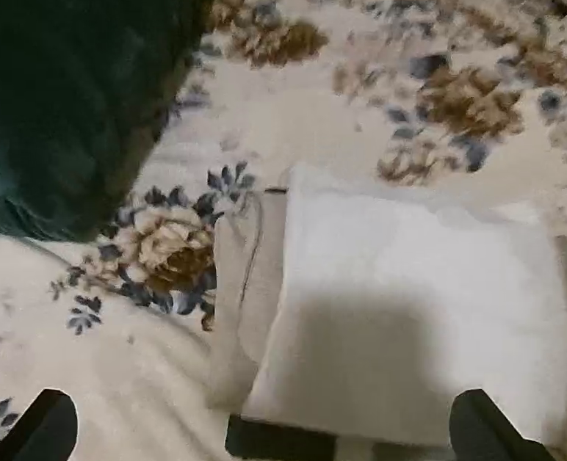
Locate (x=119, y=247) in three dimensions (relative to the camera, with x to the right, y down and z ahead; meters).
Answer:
(-0.148, 0.014, 0.384)

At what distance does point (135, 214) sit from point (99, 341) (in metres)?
0.13

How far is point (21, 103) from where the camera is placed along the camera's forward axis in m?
0.37

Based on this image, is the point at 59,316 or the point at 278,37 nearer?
the point at 59,316

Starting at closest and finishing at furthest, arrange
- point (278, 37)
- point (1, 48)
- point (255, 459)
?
point (255, 459) < point (1, 48) < point (278, 37)

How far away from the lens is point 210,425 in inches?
12.10

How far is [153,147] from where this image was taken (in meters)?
0.46

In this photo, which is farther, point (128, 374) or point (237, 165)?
point (237, 165)

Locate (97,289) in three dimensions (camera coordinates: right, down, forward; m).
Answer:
(-0.160, 0.050, 0.359)

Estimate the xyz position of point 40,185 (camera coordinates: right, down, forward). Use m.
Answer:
(-0.219, -0.044, 0.361)

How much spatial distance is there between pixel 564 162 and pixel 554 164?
1.8 cm

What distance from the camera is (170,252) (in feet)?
1.26

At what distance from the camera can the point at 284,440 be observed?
0.985ft

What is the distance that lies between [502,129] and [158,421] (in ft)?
1.56

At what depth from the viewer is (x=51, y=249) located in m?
0.39

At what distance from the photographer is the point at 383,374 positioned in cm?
28.3

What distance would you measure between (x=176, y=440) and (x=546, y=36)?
79.2 centimetres

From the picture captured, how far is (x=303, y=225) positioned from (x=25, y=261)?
0.26 m

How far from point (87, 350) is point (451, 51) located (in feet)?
1.88

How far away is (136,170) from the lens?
437mm

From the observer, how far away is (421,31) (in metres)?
0.58

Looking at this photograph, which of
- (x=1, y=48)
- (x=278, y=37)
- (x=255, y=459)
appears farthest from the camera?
(x=278, y=37)

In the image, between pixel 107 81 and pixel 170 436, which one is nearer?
pixel 170 436
